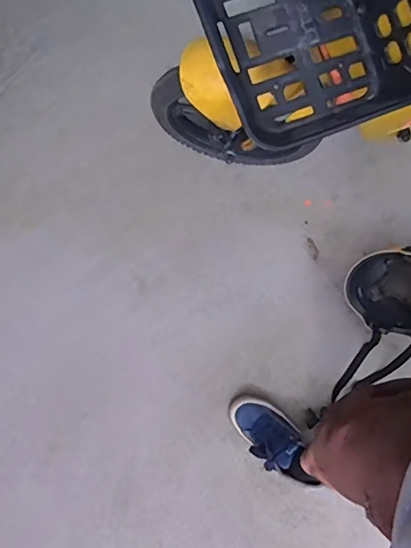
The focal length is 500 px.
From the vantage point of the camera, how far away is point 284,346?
1227 mm

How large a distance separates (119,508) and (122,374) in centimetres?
29.5

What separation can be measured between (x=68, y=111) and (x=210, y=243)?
0.539 meters

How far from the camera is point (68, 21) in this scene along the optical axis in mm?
1420

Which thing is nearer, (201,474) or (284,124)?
(284,124)

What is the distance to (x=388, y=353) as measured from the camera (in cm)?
117.3

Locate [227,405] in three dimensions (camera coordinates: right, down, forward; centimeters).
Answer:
(5.5, 31.9, 122.2)

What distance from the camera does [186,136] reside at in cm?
121.0

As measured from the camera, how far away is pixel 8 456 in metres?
1.236

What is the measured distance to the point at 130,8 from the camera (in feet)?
4.589

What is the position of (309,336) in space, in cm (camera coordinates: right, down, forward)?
(25.8, 15.4, 122.4)

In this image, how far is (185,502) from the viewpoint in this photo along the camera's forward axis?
115.2 cm

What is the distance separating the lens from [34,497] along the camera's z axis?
120.3 cm

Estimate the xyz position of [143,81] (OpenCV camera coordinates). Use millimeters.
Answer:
(-170, -536, 1393)

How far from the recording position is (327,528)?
44.70 inches

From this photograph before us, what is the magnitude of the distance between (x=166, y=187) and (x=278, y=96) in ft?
2.336

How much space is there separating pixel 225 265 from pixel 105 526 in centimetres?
66.1

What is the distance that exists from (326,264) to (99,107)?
748mm

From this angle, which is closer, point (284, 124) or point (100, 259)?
point (284, 124)

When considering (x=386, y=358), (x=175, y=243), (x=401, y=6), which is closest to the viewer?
(x=401, y=6)

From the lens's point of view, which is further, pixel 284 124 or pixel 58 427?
pixel 58 427

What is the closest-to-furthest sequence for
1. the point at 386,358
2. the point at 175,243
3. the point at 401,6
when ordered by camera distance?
the point at 401,6
the point at 386,358
the point at 175,243

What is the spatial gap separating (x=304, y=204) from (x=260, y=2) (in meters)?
0.689
